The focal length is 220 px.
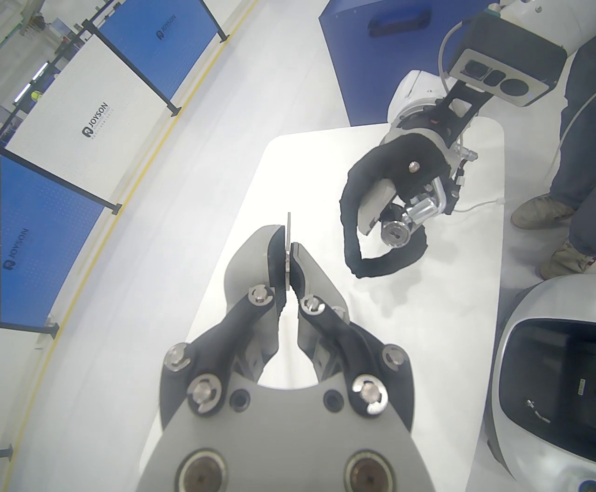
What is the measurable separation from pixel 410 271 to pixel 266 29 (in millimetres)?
3494

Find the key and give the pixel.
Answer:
(288, 227)

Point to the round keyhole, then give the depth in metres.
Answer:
(395, 235), 0.171 metres

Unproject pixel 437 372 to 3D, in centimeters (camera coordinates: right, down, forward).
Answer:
(22.9, 19.5, 33.0)

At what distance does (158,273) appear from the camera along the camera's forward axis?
1.757m

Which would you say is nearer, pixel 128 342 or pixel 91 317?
pixel 128 342

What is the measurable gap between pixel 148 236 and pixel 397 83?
2.164 metres

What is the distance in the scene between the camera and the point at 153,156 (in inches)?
101.93

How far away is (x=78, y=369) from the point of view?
1.807 meters

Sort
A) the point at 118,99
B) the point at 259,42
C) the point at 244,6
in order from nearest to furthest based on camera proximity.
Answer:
the point at 118,99
the point at 259,42
the point at 244,6

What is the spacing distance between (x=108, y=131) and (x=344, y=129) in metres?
2.734

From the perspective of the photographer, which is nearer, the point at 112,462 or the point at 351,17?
the point at 351,17

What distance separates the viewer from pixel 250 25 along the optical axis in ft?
9.349

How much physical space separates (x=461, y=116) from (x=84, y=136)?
301.0cm

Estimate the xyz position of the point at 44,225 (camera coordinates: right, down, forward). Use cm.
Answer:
(-238.2, -19.8, 200.2)

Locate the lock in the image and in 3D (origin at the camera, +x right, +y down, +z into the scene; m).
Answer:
(421, 209), at (0.094, -0.026, 0.156)

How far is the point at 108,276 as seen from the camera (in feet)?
6.904

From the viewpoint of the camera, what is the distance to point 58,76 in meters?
1.737

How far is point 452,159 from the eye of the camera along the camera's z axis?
201mm

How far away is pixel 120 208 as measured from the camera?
2.481 metres
